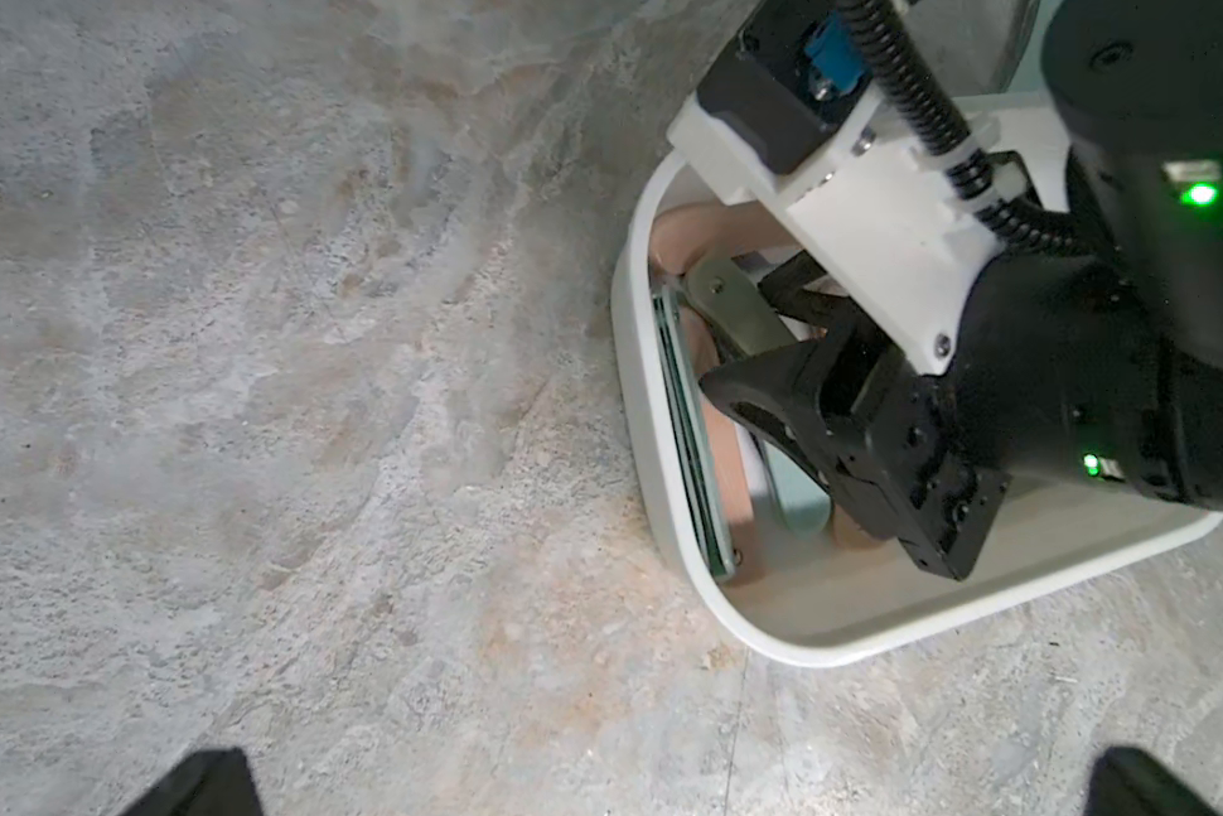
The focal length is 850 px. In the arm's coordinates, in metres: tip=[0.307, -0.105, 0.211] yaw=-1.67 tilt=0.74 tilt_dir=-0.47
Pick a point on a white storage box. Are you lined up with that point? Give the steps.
White storage box: pixel (855, 589)
Where the gripper would land if lowered straight down: (466, 598)
Gap right in the image ≈ 0.130 m
Gap up in the image ≈ 0.001 m
Image right, in the arm's axes = (cos(yaw), sin(yaw)) = (cos(-1.67), sin(-1.67)) = (-0.099, -0.995)
Image up, in the arm's axes = (-sin(yaw), cos(yaw)) = (0.995, -0.099)
Move = gap right × image right + gap up × image up = 0.130 × (-0.099, -0.995) + 0.001 × (0.995, -0.099) = (-0.012, -0.129) m
New position = tip + move = (0.307, -0.105) + (-0.012, -0.129) = (0.295, -0.234) m
Length of the move = √((-0.012)² + (-0.129)²) = 0.130 m
Lined up (within 0.02 m)? 0.130 ≥ 0.02, so no
